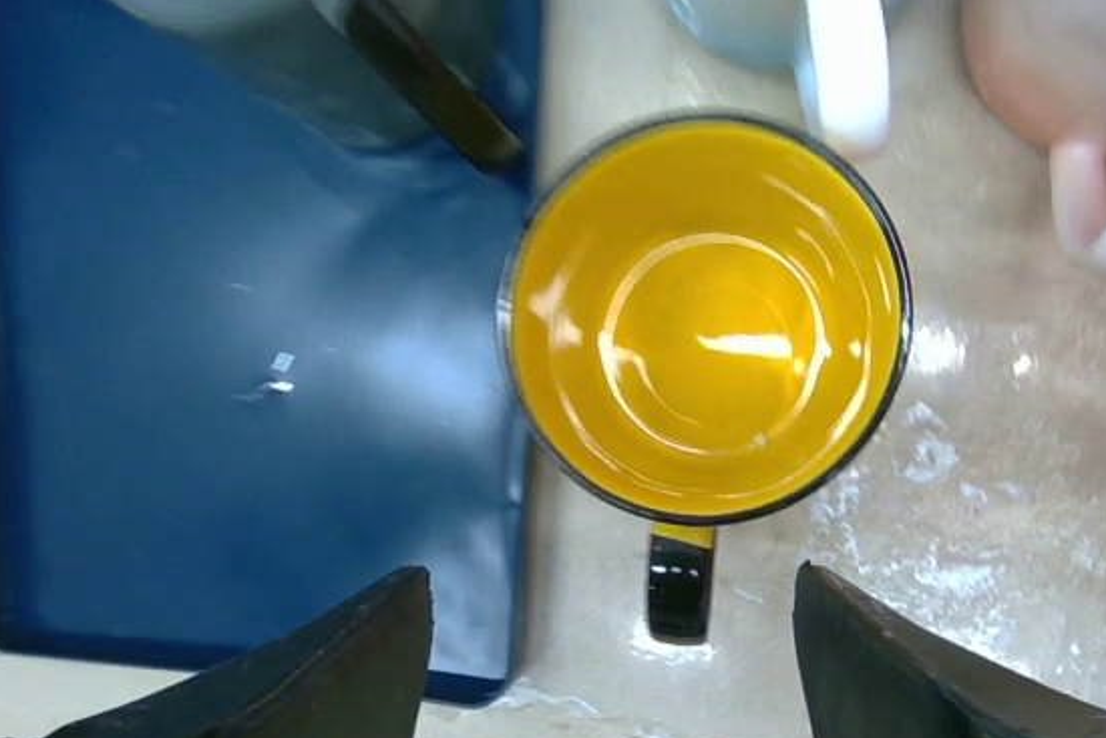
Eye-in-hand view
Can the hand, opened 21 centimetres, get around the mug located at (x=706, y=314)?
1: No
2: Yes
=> 2
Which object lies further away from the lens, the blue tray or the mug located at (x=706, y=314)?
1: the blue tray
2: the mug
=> 1
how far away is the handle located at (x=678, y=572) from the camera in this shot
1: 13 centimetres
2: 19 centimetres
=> 2
